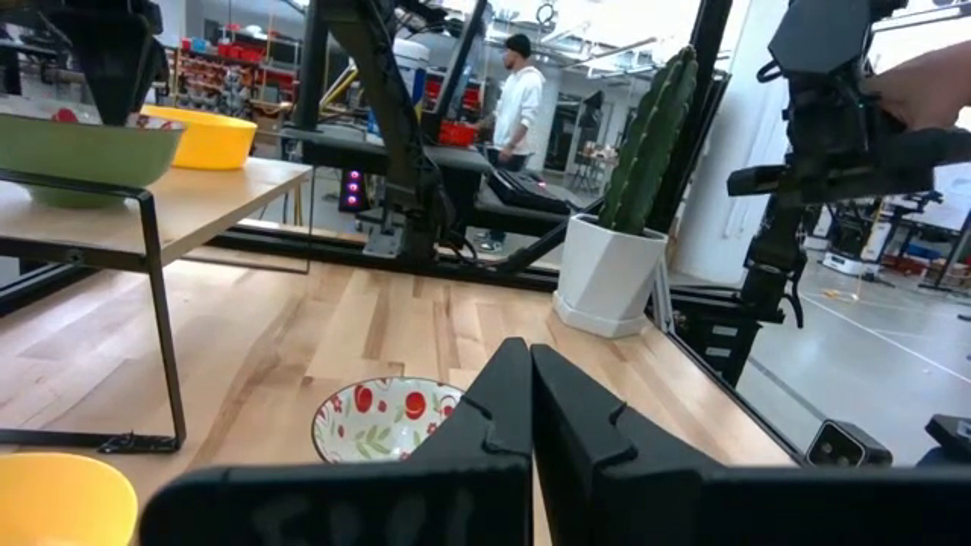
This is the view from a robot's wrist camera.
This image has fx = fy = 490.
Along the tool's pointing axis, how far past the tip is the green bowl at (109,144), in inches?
8.9 in.
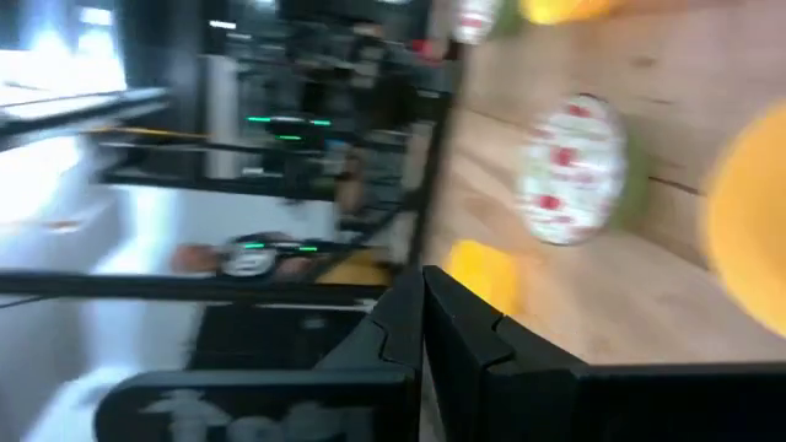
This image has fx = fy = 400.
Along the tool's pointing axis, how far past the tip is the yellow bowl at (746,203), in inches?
3.8 in.
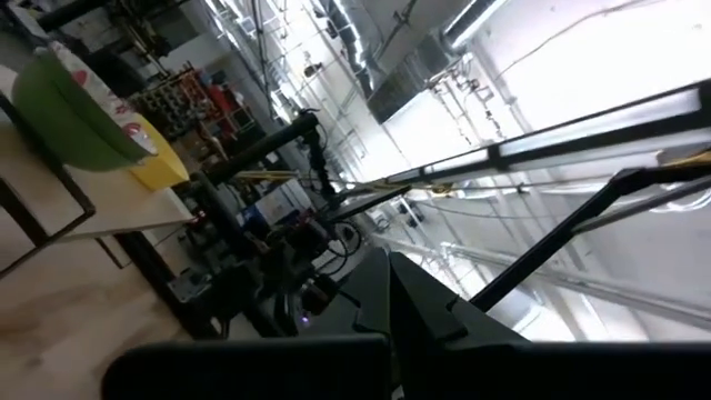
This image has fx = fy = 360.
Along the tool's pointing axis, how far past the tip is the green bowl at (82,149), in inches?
8.8 in.
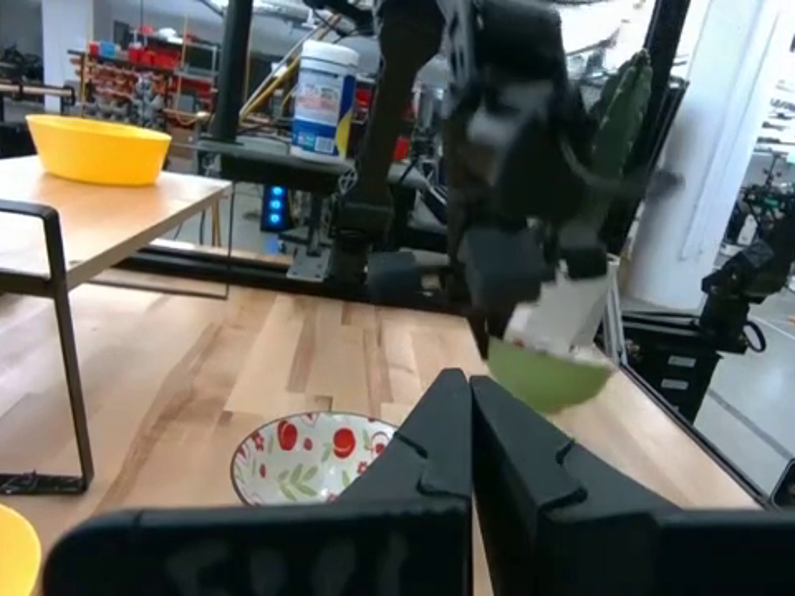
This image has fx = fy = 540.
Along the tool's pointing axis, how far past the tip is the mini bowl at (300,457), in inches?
7.3 in.
